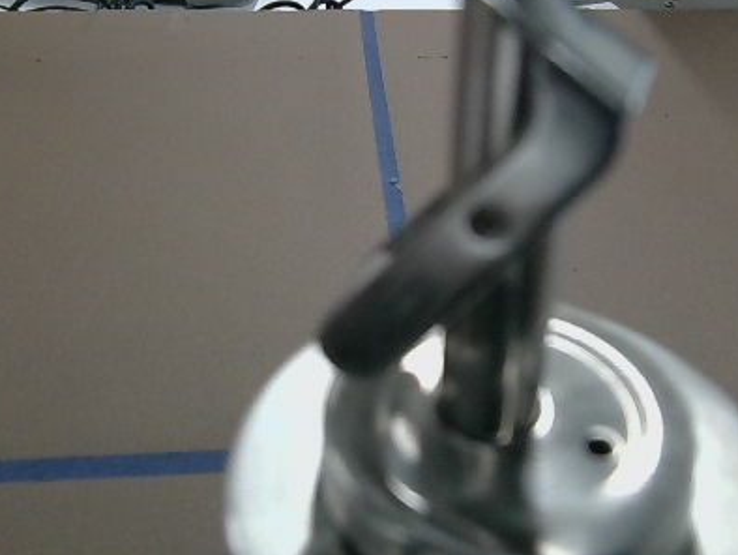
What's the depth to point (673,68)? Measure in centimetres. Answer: 57.0 centimetres
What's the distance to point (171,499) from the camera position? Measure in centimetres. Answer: 30.2 centimetres
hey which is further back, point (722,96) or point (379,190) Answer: Point (722,96)
